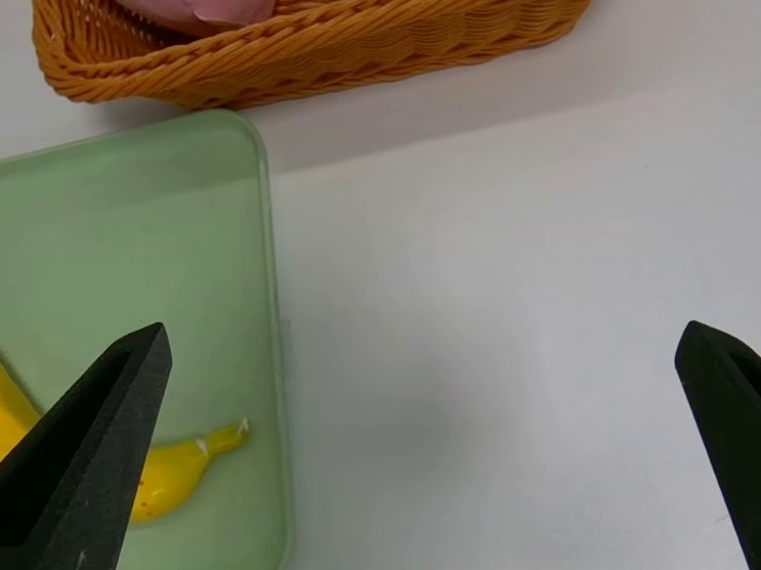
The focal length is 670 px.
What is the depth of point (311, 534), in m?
0.33
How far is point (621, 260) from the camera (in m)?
0.32
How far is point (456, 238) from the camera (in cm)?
34.1
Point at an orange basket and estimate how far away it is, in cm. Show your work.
Location: (333, 44)
Edges: (37, 54), (505, 54)
Size in pixels = 505 - 37 = 468 px
Physical size ≈ 23.3 cm
Depth = focal length * physical size / size in pixels = 670 * 23.3 / 468 = 33.4 cm
